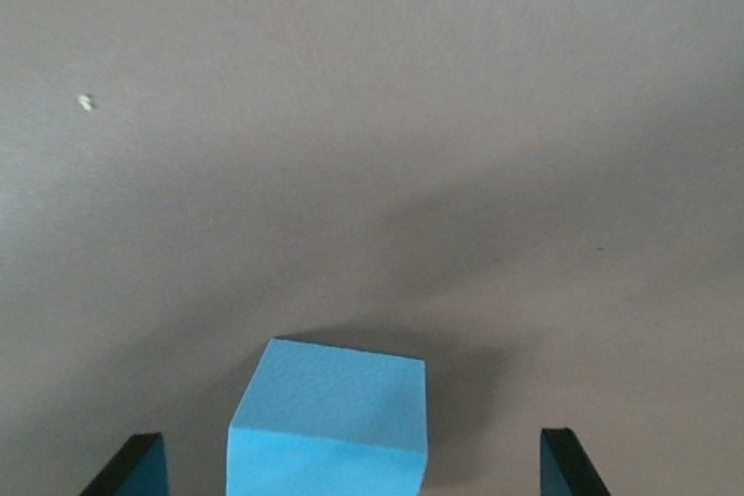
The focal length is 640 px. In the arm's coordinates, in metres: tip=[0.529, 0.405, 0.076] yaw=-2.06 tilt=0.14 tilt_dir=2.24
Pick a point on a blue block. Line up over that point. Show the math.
Blue block: pixel (322, 478)
Spot straight below the gripper: (376, 323)
Offset right in the picture ≈ -0.012 m
Offset up in the picture ≈ -0.022 m
Picture right, in the arm's axes = (cos(yaw), sin(yaw)) = (cos(-2.06), sin(-2.06)) = (-0.470, -0.883)
Picture up, in the arm's axes = (-sin(yaw), cos(yaw)) = (0.883, -0.470)
Move = offset right × picture right + offset up × picture up = -0.012 × (-0.470, -0.883) + (-0.022) × (0.883, -0.470) = (-0.014, 0.021) m
Target = tip + move = (0.529, 0.405) + (-0.014, 0.021) = (0.515, 0.426) m
Distance to move = √((-0.014)² + 0.021²) = 0.025 m
Lined up before the move (within 0.02 m)? 0.025 ≥ 0.02, so no
